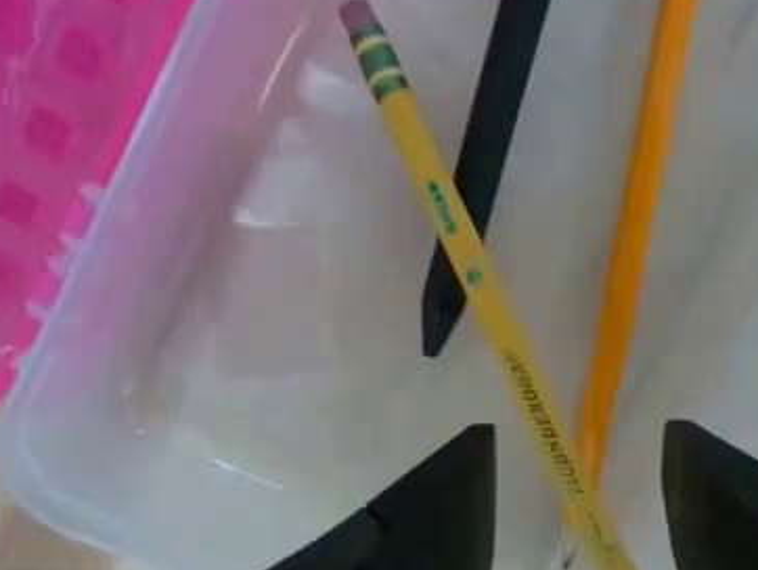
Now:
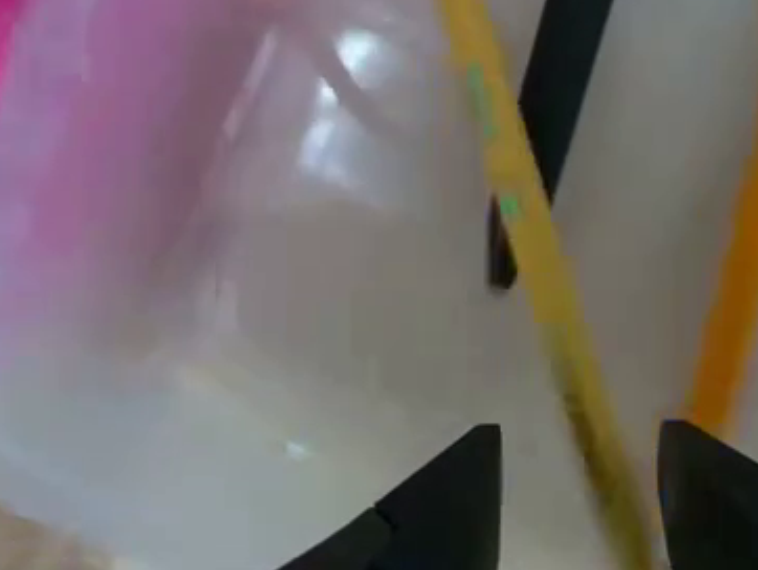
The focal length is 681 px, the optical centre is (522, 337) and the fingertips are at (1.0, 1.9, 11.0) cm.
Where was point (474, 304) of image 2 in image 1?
[408, 367]
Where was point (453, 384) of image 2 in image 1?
[391, 427]
